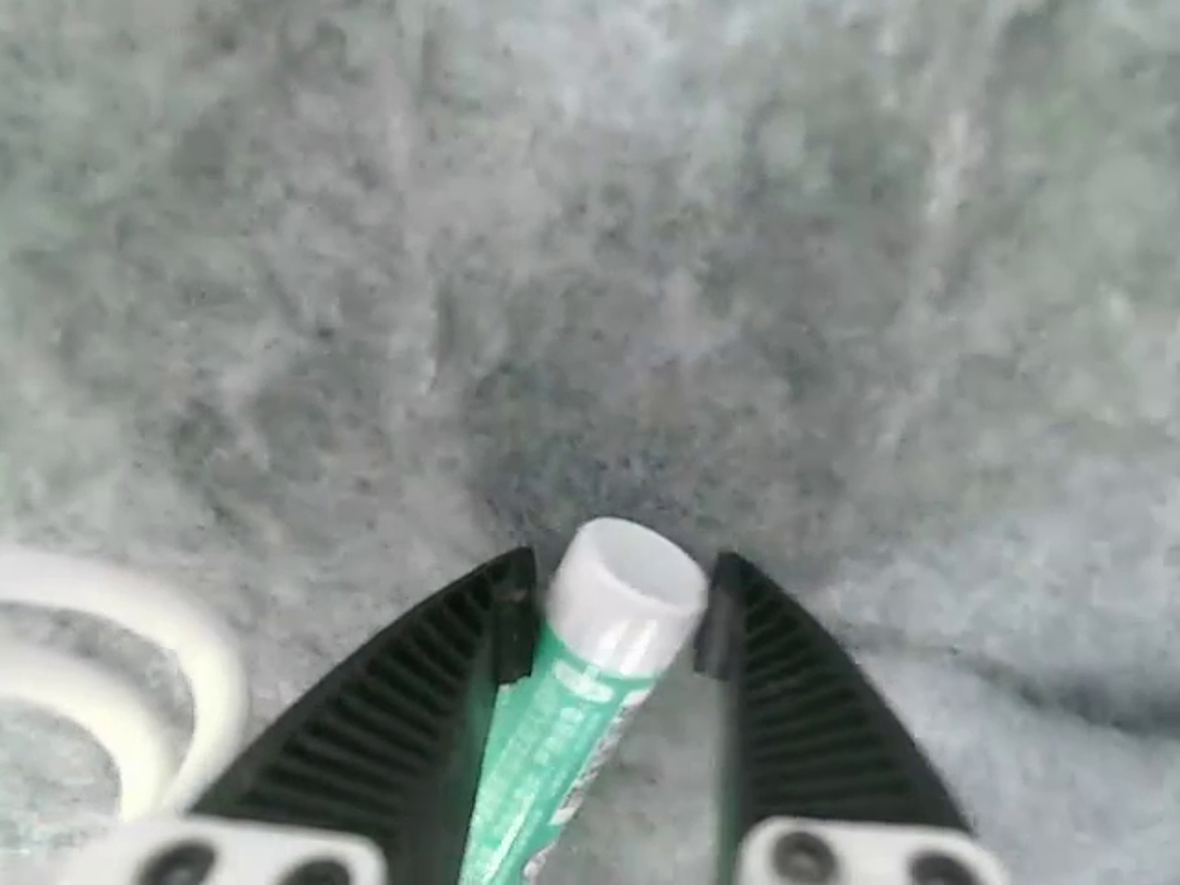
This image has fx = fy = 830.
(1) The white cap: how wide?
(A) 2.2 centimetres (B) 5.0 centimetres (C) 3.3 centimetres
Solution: (A) 2.2 centimetres
